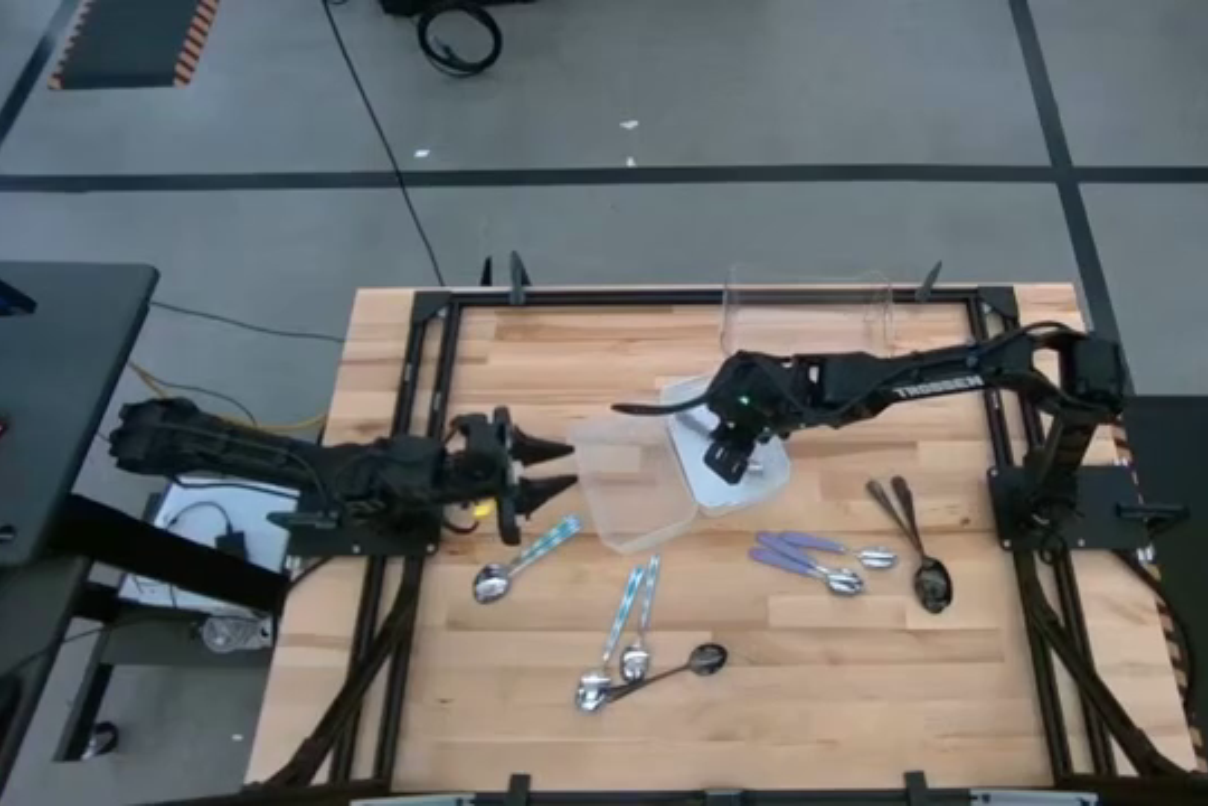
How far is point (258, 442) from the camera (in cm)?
81.2
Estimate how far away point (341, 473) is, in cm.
83.3
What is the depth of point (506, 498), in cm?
82.8
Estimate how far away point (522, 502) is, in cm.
84.1
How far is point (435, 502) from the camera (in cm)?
85.4
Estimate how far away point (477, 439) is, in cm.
81.7
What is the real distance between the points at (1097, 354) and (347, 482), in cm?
82.4
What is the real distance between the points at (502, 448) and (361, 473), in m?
0.16
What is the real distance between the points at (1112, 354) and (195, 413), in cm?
97.7
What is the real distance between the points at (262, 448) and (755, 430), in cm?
57.7
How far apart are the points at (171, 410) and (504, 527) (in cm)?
41.8
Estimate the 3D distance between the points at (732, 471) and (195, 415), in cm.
61.6
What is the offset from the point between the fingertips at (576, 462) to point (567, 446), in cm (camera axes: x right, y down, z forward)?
-1.3, -1.9, 0.8
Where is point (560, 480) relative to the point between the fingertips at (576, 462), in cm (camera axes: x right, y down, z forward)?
-1.4, 2.0, -2.9
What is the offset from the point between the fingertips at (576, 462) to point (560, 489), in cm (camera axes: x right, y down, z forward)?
-1.6, 3.1, -2.1
